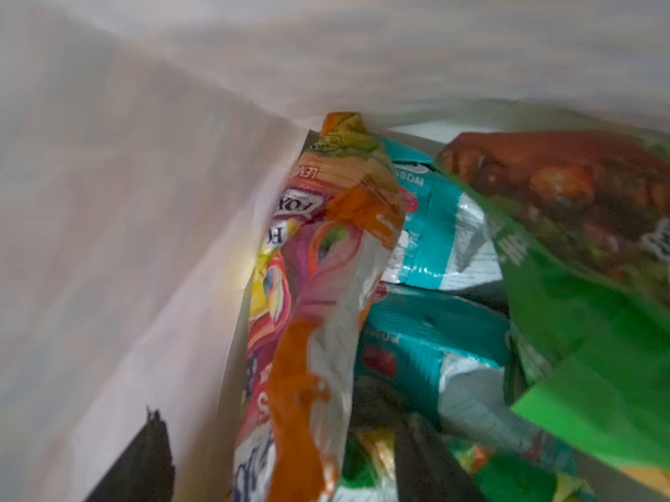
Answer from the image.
Which lateral direction should the green packet @ x=661, y=349 be displaced in so that it is horizontally centred in the frame, the camera remaining stationary?

left

In this image, which way should the gripper move vertically to get farther from the green packet @ x=661, y=349? Answer up or down.

down

If the orange packet @ x=303, y=349 were picked up and set down at the green packet @ x=661, y=349, which way would it have moved across the image: left or right?

right

